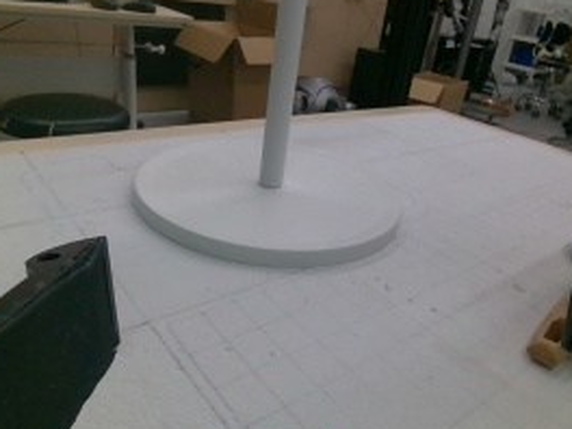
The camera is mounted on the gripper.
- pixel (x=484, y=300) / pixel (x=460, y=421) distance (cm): 10.6
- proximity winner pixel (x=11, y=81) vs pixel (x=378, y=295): pixel (x=378, y=295)
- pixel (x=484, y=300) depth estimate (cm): 28.7
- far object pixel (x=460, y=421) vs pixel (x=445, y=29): pixel (x=445, y=29)
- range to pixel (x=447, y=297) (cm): 28.5
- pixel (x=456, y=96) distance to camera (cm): 277.4
